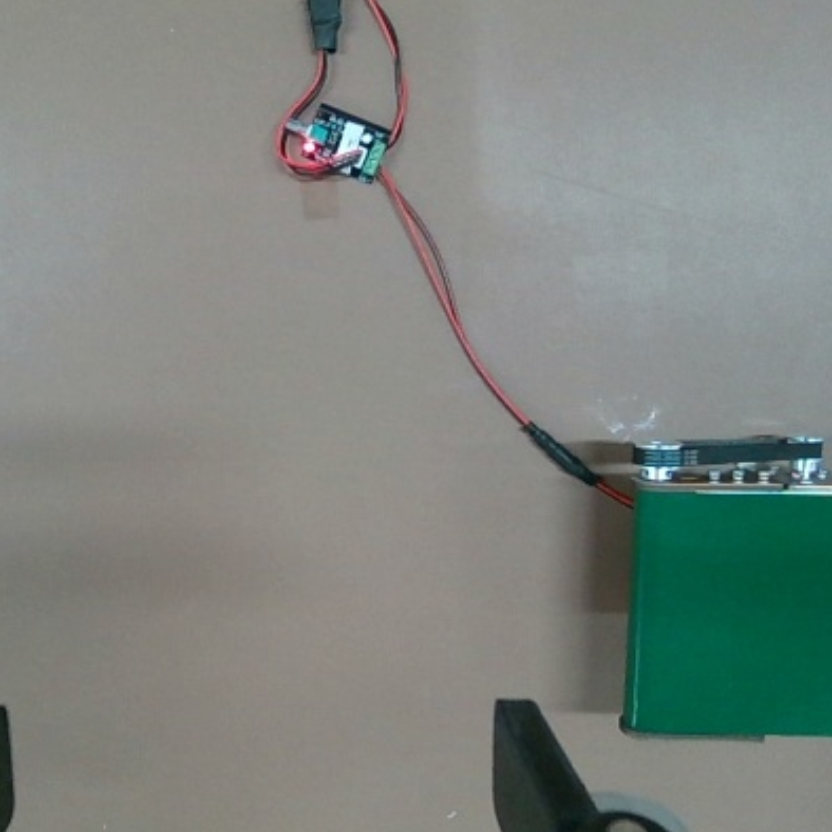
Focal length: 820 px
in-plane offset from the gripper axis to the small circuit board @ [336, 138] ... Right 3 centimeters; up 20 centimeters.
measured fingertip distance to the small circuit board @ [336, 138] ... 42 centimeters.
